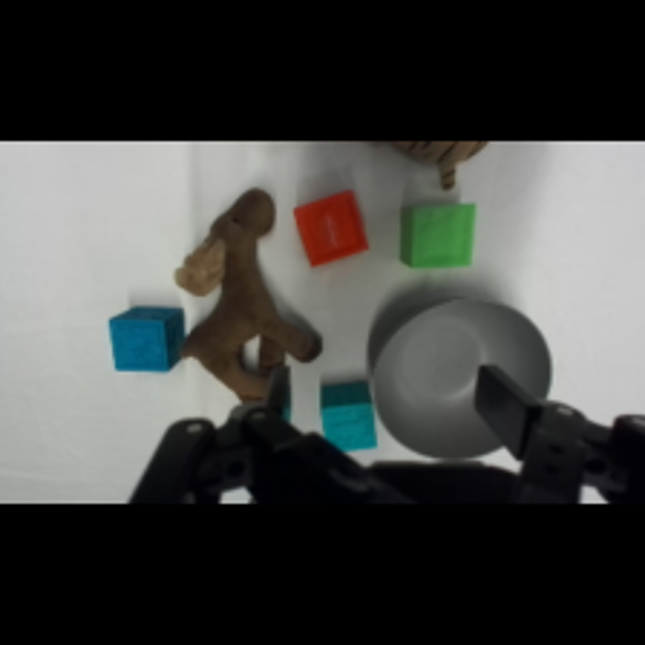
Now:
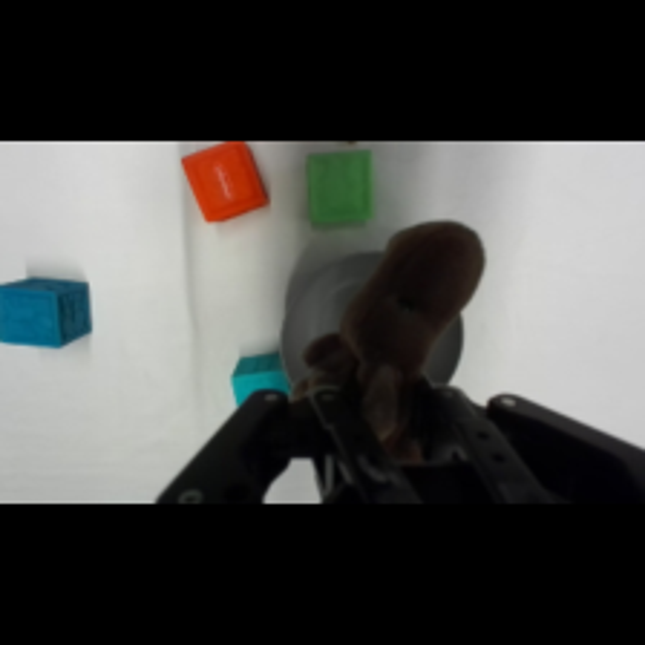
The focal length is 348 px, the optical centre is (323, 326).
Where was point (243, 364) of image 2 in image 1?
[326, 393]
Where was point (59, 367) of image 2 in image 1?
[152, 387]
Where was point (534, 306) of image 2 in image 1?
[612, 346]
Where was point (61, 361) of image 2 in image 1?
[155, 382]
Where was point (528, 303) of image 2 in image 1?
[607, 343]
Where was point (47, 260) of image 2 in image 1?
[150, 291]
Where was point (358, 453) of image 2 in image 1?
on the gripper
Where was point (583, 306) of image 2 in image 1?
out of view
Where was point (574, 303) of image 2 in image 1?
out of view
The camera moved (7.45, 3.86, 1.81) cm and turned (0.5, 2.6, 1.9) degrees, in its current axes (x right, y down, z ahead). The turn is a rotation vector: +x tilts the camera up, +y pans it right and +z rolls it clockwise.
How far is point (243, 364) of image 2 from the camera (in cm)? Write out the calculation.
In image 1: (326, 393)
Lens distortion: small
Without the rotation = (326, 393) rotated by (-0.5, -2.6, -1.9) degrees = (312, 396)
Parallax in x = 312 − 243 = 69 px
Pixels from centre = 312 − 323 = -11 px
Depth = (focal length × move right − pixels from centre × move ahead) ÷ parallax = (348 × 7.45 − (-11) × 1.81) ÷ 69 = (2592.6 − (-19.91)) ÷ 69 = 2612.51 ÷ 69 = 37.9 cm
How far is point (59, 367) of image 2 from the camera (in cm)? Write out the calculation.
In image 1: (152, 387)
Lens distortion: small
Without the rotation = (152, 387) rotated by (-0.5, -2.6, -1.9) degrees = (134, 398)
Parallax in x = 134 − 59 = 75 px
Pixels from centre = 134 − 323 = -189 px
Depth = (focal length × move right − pixels from centre × move ahead) ÷ parallax = (348 × 7.45 − (-189) × 1.81) ÷ 75 = (2592.6 − (-342.09)) ÷ 75 = 2934.69 ÷ 75 = 39.1 cm
